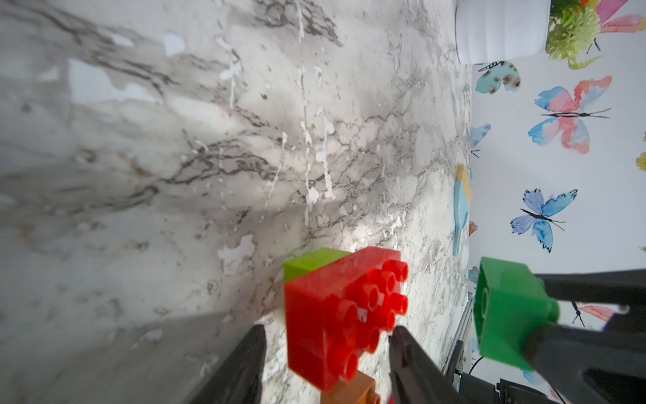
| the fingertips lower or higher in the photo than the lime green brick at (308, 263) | lower |
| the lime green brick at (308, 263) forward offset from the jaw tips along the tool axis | 2 centimetres |
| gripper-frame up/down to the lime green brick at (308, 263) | 2 centimetres up |
